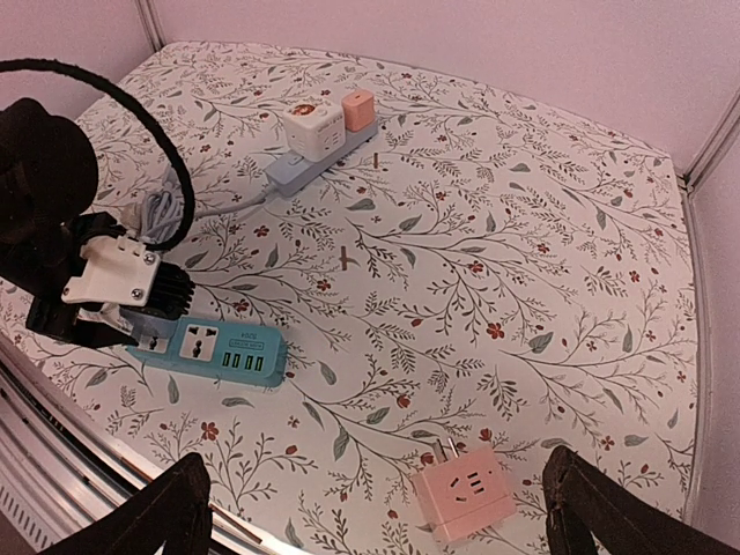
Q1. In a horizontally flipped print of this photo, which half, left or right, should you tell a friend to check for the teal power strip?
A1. Right

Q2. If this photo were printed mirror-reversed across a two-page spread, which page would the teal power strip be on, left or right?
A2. Right

